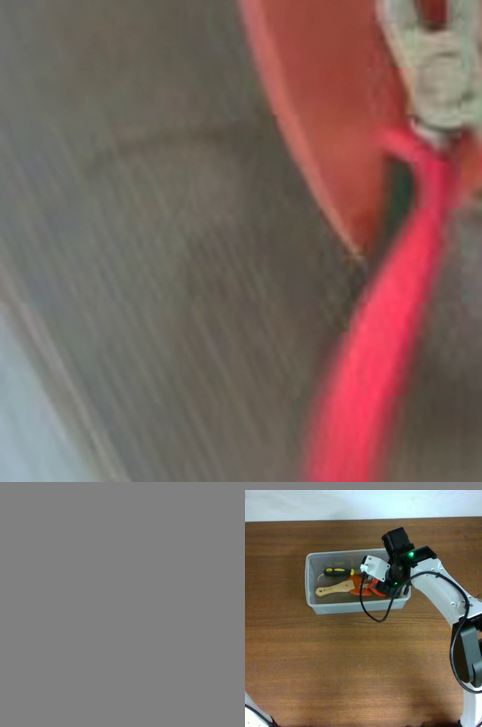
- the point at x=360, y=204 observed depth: 15.3 cm
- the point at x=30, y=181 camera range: 17.5 cm
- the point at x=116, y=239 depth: 17.4 cm
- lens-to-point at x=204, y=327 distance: 17.3 cm
